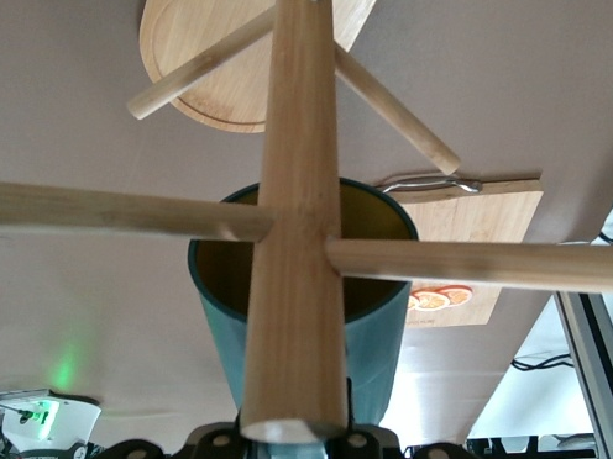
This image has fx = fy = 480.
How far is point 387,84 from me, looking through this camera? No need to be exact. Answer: About 38 cm.
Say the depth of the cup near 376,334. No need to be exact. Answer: About 16 cm.
